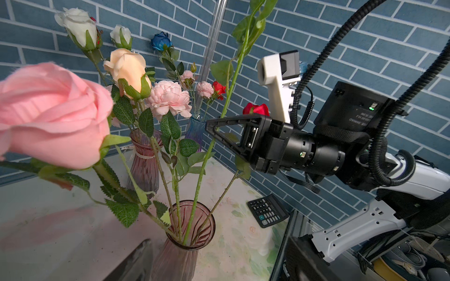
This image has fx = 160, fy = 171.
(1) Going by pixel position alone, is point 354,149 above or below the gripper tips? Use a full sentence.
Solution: In the camera image, point 354,149 is above the gripper tips.
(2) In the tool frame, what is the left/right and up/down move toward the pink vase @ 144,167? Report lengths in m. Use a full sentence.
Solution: The gripper should go 0.221 metres to the left and 0.161 metres down.
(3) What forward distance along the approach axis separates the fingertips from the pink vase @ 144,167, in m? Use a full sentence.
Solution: The approach-axis offset between the TCP and the pink vase @ 144,167 is 0.352 metres.
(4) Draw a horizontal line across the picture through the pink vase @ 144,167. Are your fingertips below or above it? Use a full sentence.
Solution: In the picture, the fingertips are below the pink vase @ 144,167.
